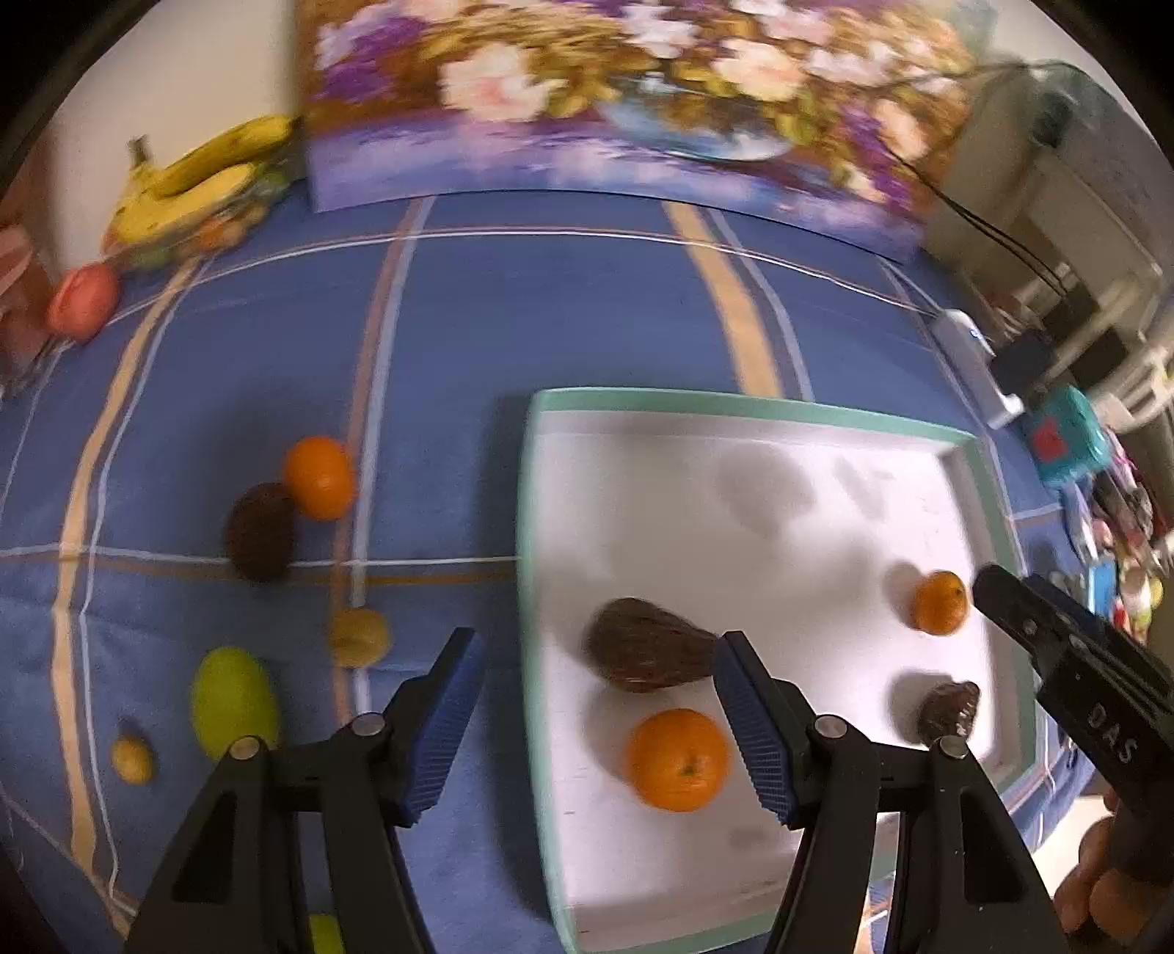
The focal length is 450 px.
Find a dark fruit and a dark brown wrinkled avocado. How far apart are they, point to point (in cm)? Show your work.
Dark fruit: pixel (258, 528), depth ~ 13.8 cm
Dark brown wrinkled avocado: pixel (642, 647), depth ~ 14.6 cm
Difference across the image ~ 15.0 cm
Depth difference = 14.6 - 13.8 = 0.8 cm
Straight-line distance = sqrt(difference across the image**2 + depth difference**2) = sqrt(15.0**2 + 0.8**2) = 15.0 cm
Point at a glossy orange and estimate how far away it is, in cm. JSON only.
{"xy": [320, 481], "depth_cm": 15.3}
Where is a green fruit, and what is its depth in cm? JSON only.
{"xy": [234, 700], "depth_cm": 11.3}
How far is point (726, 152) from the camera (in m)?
0.267
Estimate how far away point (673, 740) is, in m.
0.134
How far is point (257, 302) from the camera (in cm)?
21.0
